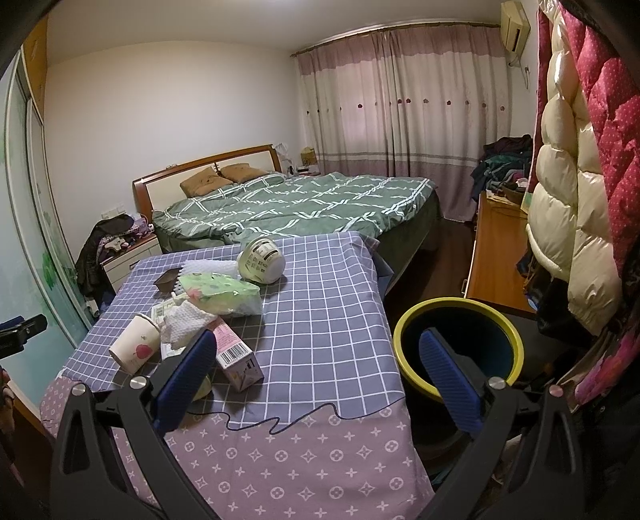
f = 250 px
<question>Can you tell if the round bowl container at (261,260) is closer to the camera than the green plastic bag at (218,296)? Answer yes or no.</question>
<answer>no</answer>
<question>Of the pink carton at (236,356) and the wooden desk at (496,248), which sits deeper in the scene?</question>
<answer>the wooden desk</answer>
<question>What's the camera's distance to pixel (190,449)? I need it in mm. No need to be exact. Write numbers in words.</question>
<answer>one hundred seventy-eight millimetres</answer>
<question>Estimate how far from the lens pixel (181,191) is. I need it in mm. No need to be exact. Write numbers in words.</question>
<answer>two thousand two hundred eight millimetres</answer>
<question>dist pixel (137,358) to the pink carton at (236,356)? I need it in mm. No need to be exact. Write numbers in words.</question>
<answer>one hundred seventy-four millimetres</answer>
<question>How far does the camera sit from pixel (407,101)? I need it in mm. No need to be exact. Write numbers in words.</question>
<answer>two thousand three hundred thirty-five millimetres</answer>
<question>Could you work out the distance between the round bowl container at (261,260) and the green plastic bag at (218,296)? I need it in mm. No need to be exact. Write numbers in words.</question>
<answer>one hundred thirty-four millimetres</answer>
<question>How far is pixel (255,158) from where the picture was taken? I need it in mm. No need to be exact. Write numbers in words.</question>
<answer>two thousand eight hundred seventy-seven millimetres</answer>
